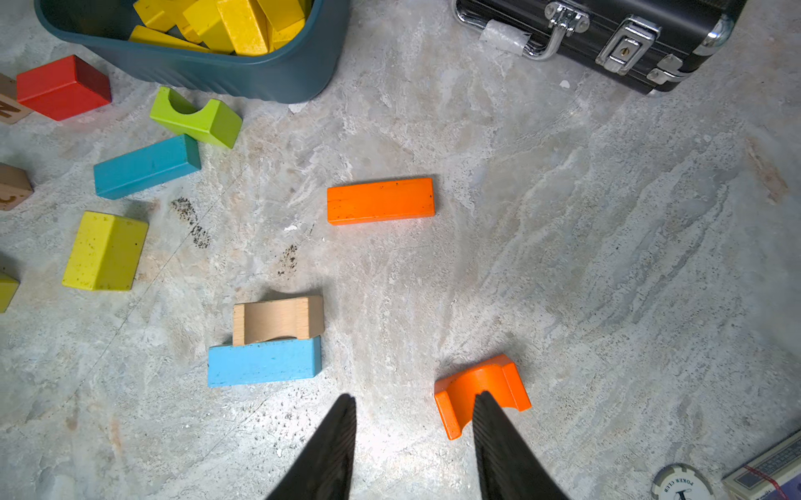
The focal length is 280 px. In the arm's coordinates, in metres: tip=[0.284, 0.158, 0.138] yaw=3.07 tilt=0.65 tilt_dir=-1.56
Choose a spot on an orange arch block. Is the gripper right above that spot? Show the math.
Orange arch block: at (493, 376)
Where the gripper would land: (415, 348)
Gap right in the picture: about 0.057 m
Gap up in the picture: about -0.015 m
Picture right, in the arm's axes = (cos(yaw), sin(yaw)) = (cos(3.07), sin(3.07)) = (-0.997, 0.072)
Picture up, in the arm's axes = (-sin(yaw), cos(yaw)) = (-0.072, -0.997)
Move = gap right * picture right + gap up * picture up = 0.057 * (-0.997, 0.072) + (-0.015) * (-0.072, -0.997) = (-0.056, 0.019) m
Target = tip + move = (0.284, 0.158) + (-0.056, 0.019) = (0.228, 0.177) m
Distance to move = sqrt((-0.056)^2 + 0.019^2) = 0.059 m
Lined up (within 0.02 m)? 0.059 >= 0.02, so no
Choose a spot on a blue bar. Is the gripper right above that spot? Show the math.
Blue bar: at (162, 162)
Where the gripper would land: (415, 348)
Gap right in the picture: about -0.227 m
Gap up in the picture: about 0.147 m
Picture right, in the arm's axes = (cos(yaw), sin(yaw)) = (cos(3.07), sin(3.07)) = (-0.997, 0.072)
Picture up, in the arm's axes = (-sin(yaw), cos(yaw)) = (-0.072, -0.997)
Move = gap right * picture right + gap up * picture up = -0.227 * (-0.997, 0.072) + 0.147 * (-0.072, -0.997) = (0.216, -0.163) m
Target = tip + move = (0.284, 0.158) + (0.216, -0.163) = (0.500, -0.005) m
Distance to move = sqrt(0.216^2 + (-0.163)^2) = 0.271 m
Lined up (within 0.02 m)? 0.271 >= 0.02, so no
